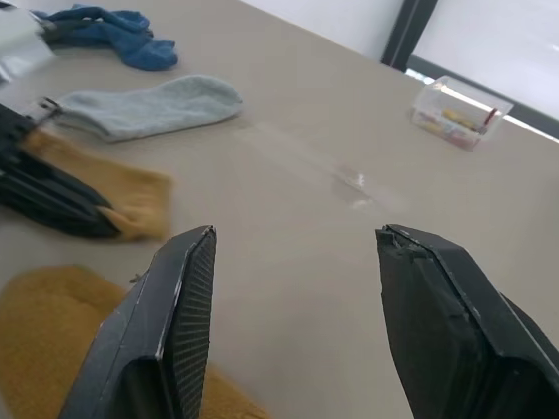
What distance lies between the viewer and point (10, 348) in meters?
0.169

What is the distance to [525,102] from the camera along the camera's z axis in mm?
811

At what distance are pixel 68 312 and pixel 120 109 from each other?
215 mm

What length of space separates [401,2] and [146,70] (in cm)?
63.0

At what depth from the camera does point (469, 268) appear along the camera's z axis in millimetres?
72

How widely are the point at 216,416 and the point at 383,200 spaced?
238mm

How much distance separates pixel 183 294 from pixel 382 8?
930mm

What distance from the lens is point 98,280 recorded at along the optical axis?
0.692ft

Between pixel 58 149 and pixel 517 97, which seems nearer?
pixel 58 149

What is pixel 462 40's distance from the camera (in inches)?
32.62

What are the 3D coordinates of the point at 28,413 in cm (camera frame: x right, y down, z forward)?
(-10.1, 8.3, 15.5)

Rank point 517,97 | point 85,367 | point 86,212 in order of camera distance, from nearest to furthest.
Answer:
point 85,367 < point 86,212 < point 517,97

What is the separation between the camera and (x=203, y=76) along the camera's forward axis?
0.414 meters

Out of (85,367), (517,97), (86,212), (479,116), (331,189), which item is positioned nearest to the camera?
(85,367)

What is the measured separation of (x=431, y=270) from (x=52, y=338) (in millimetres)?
175

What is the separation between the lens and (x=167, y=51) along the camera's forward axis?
1.464 ft

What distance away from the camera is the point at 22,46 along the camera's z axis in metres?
0.209

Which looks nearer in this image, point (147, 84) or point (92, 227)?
point (92, 227)

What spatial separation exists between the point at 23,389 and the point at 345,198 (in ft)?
0.846

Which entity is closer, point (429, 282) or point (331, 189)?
point (429, 282)

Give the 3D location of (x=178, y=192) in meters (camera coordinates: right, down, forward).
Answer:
(-0.075, -0.013, 0.291)

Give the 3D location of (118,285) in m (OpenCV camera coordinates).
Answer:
(-0.089, 0.042, 0.215)

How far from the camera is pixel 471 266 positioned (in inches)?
2.87
